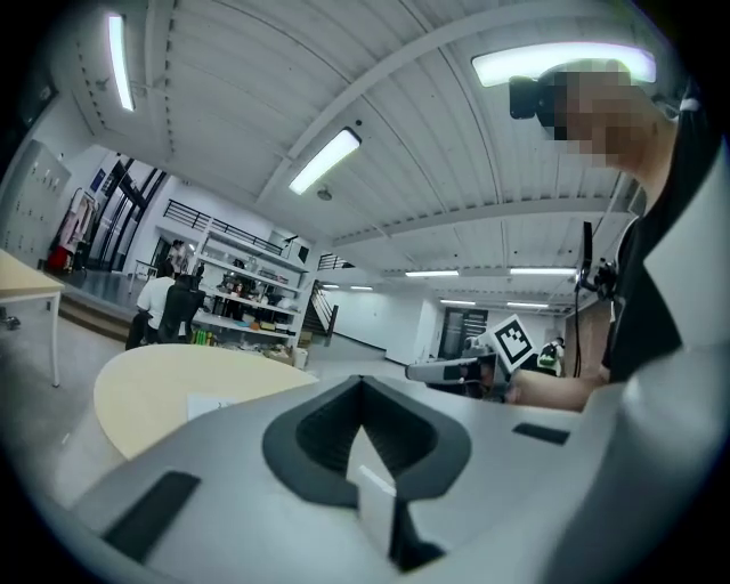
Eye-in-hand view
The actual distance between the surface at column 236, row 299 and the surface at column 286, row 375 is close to 1.58 metres.
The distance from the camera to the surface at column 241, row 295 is 1.94 metres.
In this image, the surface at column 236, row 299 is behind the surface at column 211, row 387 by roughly 1.38 metres.
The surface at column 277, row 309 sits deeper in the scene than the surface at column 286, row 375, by 1.38 metres.
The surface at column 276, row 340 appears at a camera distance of 2.34 metres.
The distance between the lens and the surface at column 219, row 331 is 1.91 metres.
